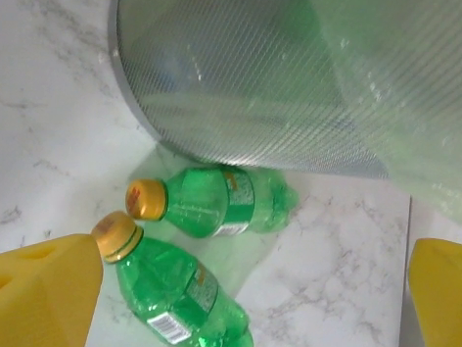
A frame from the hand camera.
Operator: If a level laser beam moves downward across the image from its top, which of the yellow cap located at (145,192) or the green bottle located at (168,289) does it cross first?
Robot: the yellow cap
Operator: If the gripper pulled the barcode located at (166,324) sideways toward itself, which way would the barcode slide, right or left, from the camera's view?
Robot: right
